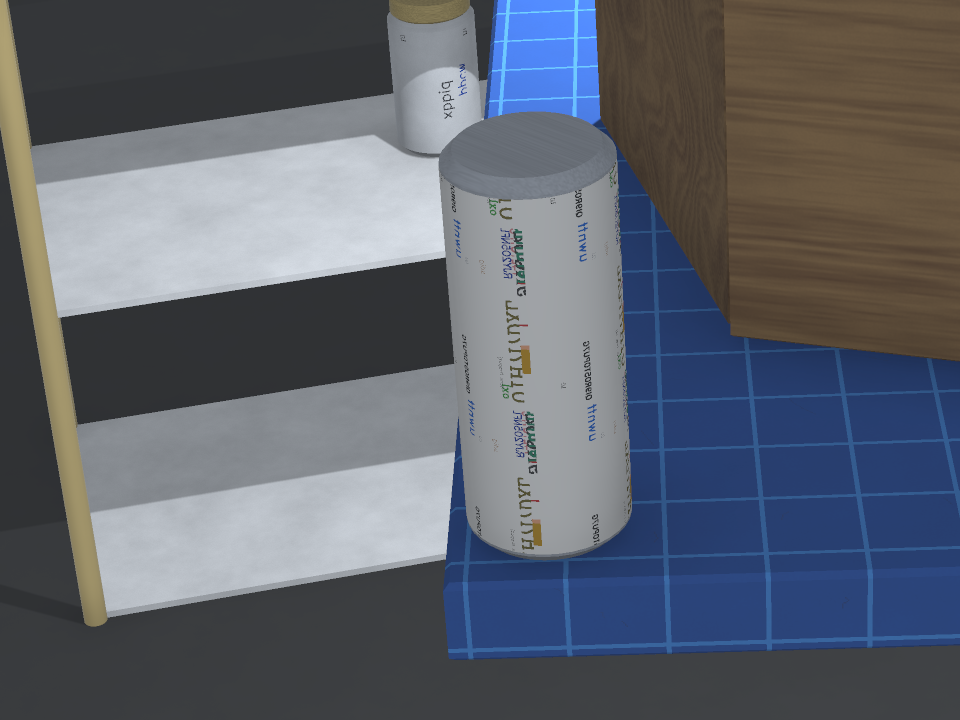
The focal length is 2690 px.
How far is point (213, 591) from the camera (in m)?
2.10
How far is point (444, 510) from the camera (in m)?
2.18
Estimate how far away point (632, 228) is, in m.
1.03
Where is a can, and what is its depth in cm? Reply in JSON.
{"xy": [538, 332], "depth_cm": 79.8}
